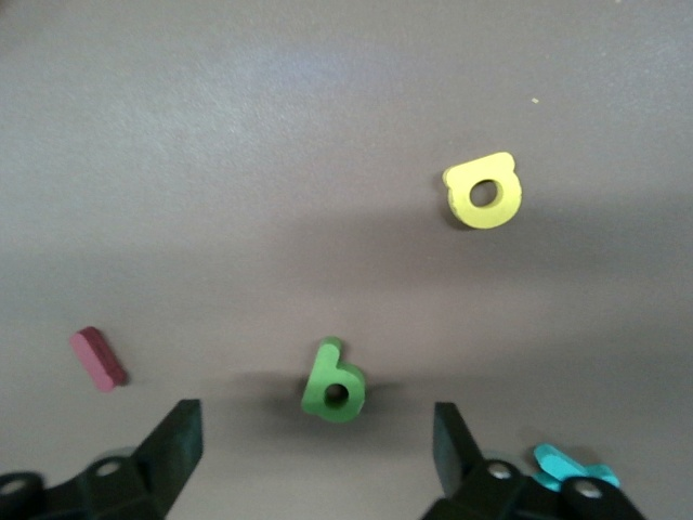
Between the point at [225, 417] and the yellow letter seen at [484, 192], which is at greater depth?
the point at [225, 417]
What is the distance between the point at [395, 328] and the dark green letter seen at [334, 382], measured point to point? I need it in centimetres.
3.3 cm
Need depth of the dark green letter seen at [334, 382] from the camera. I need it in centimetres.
16.9 cm
